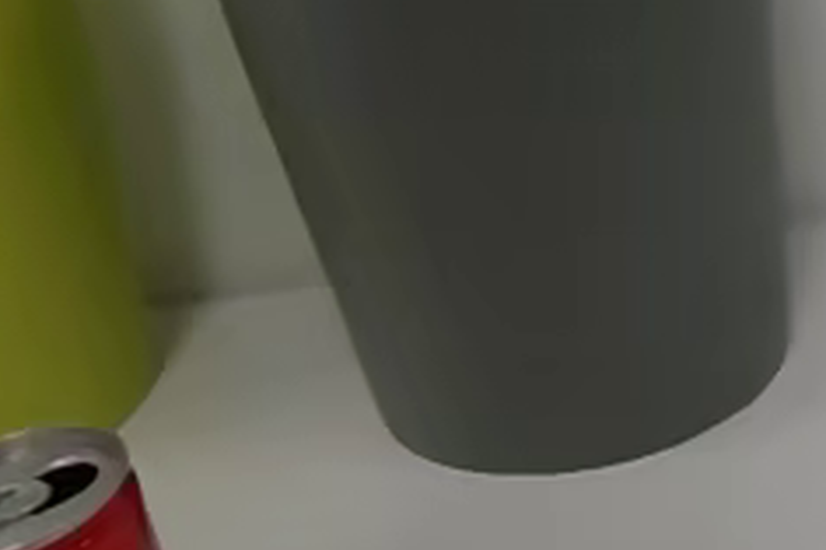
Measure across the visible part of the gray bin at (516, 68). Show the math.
True span ~ 16.0 cm
Edge pixels: (285, 158), (766, 48)
Span in the image = sqrt((766 - 285)**2 + (158 - 48)**2) = 493 px
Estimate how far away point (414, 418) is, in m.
0.470
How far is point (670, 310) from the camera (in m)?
0.439
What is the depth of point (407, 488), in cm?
46.1
